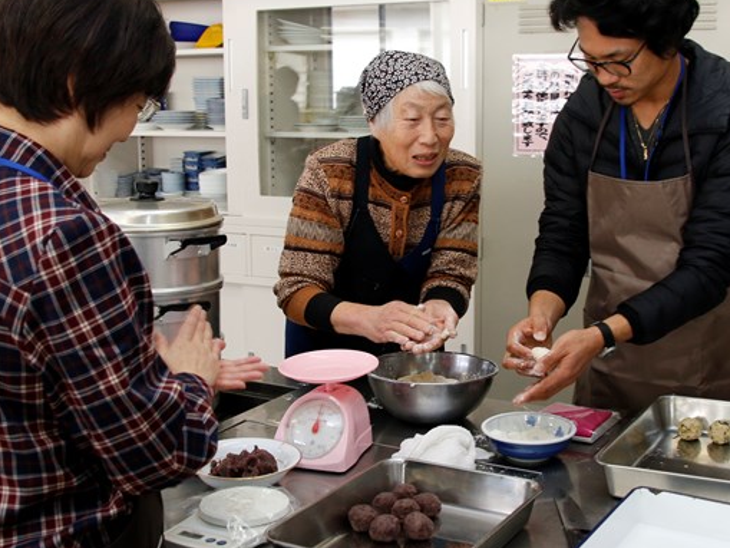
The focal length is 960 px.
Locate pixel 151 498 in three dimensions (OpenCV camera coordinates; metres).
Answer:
(-0.28, 0.29, 1.24)

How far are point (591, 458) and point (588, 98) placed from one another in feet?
2.93

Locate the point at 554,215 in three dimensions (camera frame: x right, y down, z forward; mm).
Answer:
(454, -140, 2323)

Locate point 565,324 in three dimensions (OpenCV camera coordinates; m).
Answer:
(0.71, 0.18, 3.41)

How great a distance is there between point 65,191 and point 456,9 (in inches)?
102

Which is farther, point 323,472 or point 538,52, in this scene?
point 538,52

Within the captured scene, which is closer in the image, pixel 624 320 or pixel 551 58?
pixel 624 320

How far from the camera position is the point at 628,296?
221cm

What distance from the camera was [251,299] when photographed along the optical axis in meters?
4.05

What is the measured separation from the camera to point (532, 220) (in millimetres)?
3422

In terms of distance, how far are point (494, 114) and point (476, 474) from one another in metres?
2.12

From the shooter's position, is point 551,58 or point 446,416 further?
point 551,58

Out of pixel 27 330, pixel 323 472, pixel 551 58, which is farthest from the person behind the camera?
pixel 551 58

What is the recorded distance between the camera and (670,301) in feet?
6.45

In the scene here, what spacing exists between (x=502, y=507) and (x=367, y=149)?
1094 mm

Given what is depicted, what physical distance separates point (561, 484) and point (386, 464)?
1.01 ft

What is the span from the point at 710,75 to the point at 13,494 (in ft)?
5.59

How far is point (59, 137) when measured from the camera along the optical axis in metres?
1.14

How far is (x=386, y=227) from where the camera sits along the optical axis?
232 cm

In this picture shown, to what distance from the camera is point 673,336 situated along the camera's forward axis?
7.17ft

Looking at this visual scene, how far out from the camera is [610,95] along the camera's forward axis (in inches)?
85.2

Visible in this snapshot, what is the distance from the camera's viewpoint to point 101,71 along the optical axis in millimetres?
1108

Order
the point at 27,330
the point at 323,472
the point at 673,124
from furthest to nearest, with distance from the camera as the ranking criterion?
the point at 673,124 → the point at 323,472 → the point at 27,330
